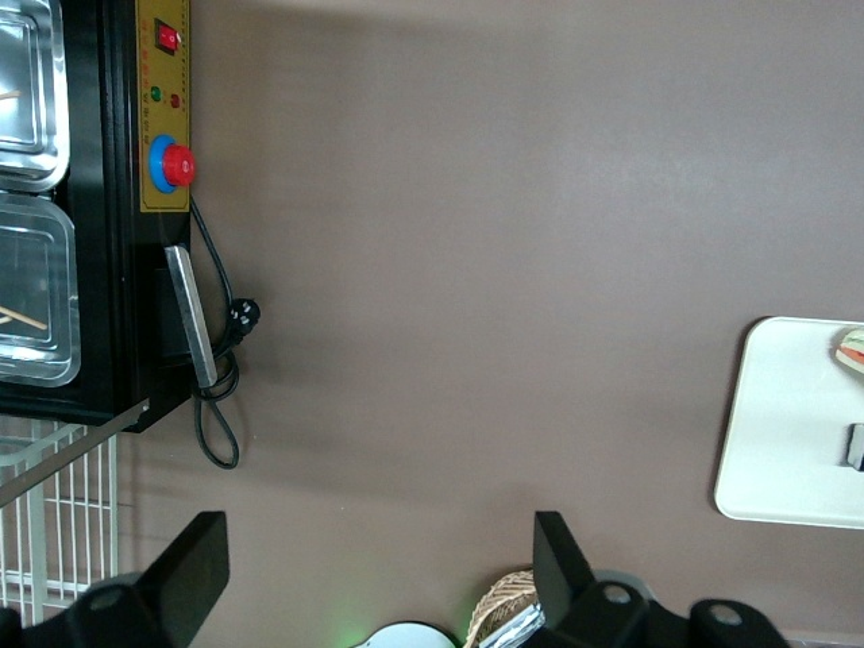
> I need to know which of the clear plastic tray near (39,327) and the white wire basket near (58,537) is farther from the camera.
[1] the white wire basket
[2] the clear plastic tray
[1]
